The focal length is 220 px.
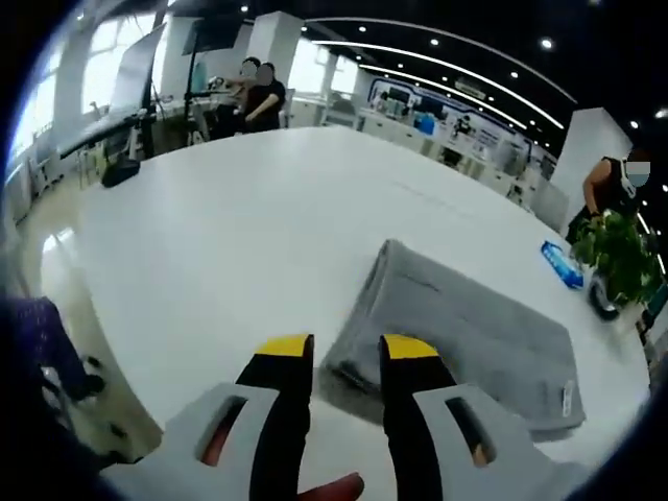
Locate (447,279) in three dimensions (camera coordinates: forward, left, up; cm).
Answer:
(24.6, -12.7, -4.3)

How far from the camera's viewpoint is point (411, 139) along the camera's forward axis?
239.8 cm

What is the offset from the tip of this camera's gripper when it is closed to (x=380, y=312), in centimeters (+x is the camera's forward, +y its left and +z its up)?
(6.3, -3.6, -1.0)

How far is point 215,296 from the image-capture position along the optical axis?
16.9 cm

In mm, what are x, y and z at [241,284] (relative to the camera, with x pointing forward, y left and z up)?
(188, 94, -38)

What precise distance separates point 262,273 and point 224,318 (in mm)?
62

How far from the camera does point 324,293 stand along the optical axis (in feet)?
0.672

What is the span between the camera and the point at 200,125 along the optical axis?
136.4 centimetres

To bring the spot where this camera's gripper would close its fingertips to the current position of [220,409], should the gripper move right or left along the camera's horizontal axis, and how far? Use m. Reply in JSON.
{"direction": "left", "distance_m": 0.039}

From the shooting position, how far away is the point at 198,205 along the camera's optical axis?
0.884 feet

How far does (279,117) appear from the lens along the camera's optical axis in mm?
1849

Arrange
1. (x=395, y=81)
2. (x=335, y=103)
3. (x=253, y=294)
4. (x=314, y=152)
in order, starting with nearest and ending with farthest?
(x=253, y=294), (x=314, y=152), (x=335, y=103), (x=395, y=81)

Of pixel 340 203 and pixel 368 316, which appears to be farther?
pixel 340 203

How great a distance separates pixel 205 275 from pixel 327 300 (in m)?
0.122

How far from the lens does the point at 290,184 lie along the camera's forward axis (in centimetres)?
38.3

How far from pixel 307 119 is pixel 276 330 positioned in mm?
3160

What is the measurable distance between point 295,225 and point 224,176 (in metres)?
0.202

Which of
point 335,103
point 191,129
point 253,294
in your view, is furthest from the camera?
point 335,103

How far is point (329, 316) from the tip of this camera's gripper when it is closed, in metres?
0.063

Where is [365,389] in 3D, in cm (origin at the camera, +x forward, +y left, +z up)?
(13.5, -1.7, -10.6)

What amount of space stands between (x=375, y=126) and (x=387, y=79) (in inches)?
139.93

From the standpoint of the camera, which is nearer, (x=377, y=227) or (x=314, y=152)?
(x=377, y=227)

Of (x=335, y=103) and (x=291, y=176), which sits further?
(x=335, y=103)

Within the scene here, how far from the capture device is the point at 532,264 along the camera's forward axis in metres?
0.384

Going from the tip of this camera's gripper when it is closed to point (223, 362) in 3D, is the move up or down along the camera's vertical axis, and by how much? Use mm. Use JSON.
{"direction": "down", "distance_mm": 36}

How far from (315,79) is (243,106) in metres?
3.405

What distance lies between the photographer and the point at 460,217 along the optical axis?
0.462 meters
